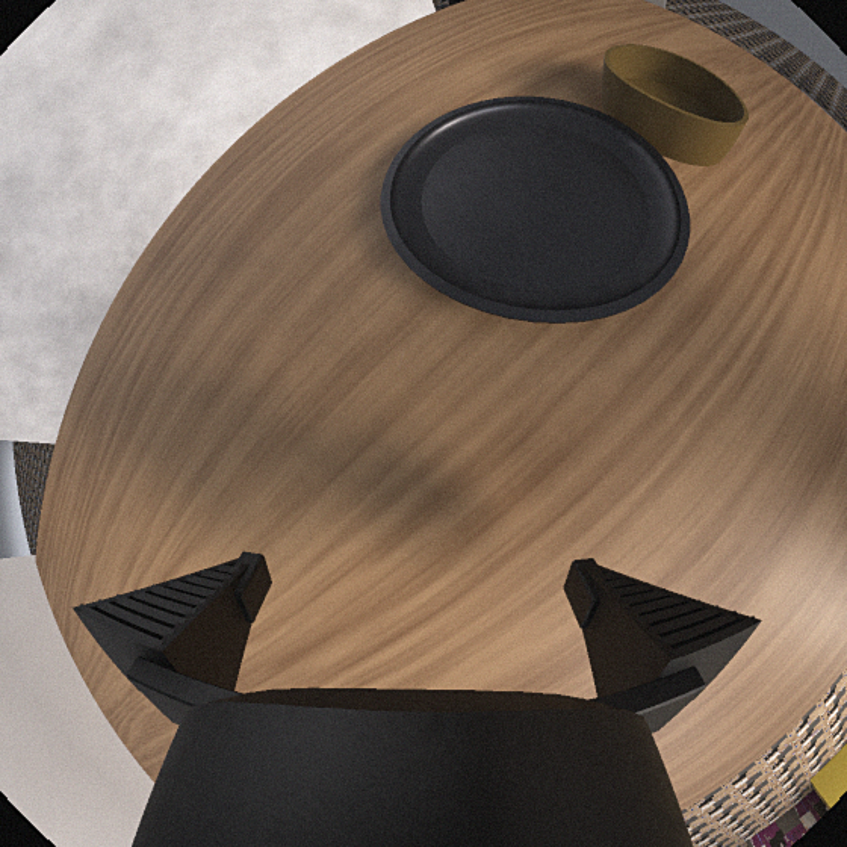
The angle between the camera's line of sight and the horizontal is 74°.
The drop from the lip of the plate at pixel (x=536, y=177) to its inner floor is 0.9 cm.
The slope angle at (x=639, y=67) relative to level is 88°.
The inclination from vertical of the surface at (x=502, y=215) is 90°.
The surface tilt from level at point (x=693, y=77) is 89°.
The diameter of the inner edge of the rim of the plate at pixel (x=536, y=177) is 12.2 cm.
